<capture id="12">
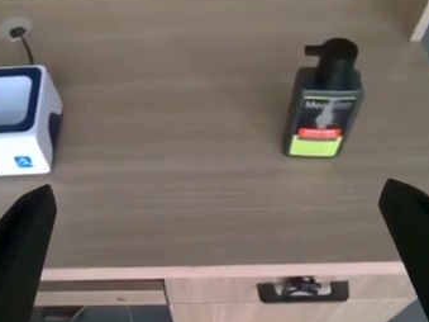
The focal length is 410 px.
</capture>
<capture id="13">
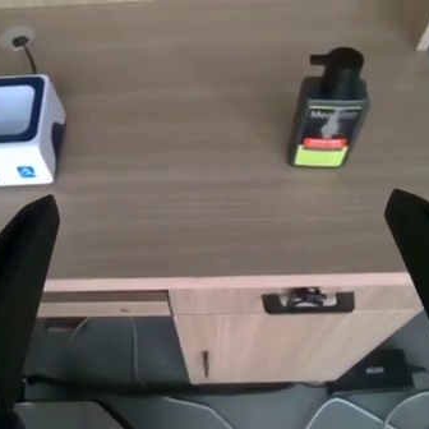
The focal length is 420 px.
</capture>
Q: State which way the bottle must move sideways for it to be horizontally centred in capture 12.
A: left
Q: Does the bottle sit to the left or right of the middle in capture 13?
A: right
